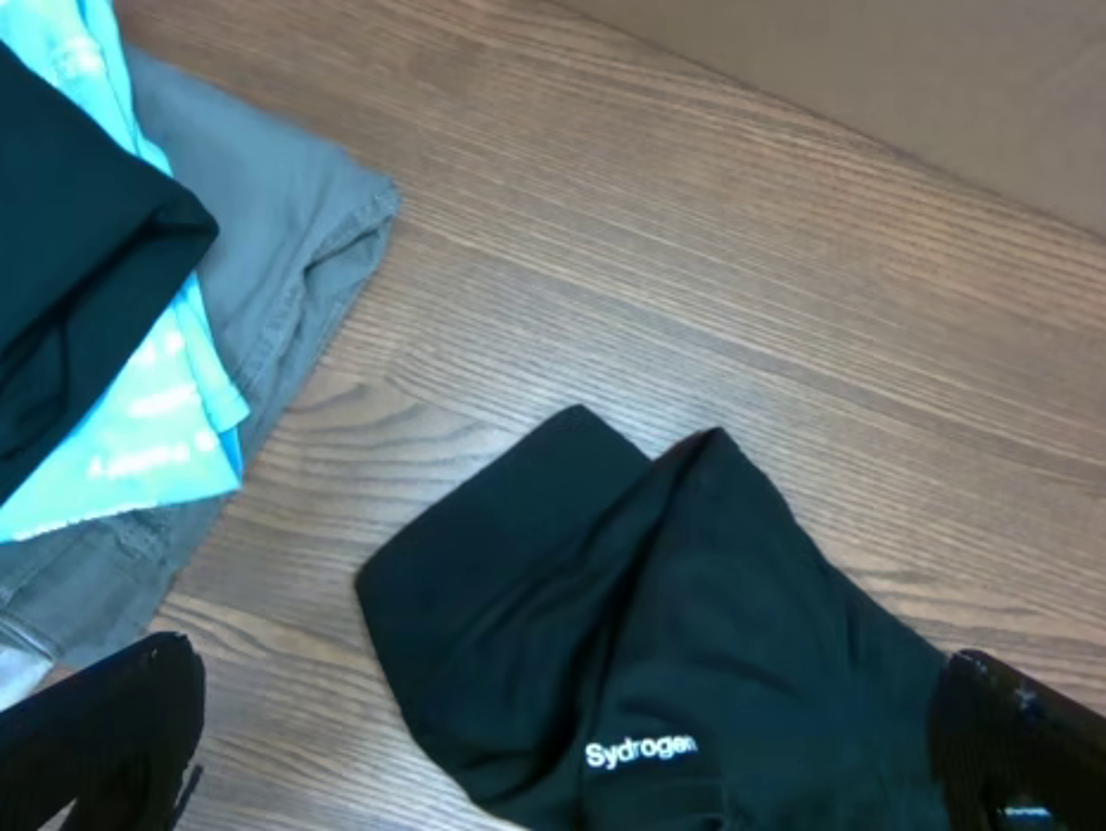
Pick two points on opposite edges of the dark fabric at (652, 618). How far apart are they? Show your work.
Real size ≈ 28.3 cm
Edge pixels: (366, 618), (893, 618)
Apparent size = 893 - 366 = 527 px
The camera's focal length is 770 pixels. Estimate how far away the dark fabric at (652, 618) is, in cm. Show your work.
Distance = focal length · real size / apparent size = 770 · 28.3 / 527 = 41.3 cm
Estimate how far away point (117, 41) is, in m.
0.31
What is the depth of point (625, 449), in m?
0.41
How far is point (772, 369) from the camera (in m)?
0.45
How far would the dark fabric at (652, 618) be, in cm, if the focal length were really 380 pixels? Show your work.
Distance = focal length · real size / apparent size = 380 · 28.3 / 527 = 20.4 cm
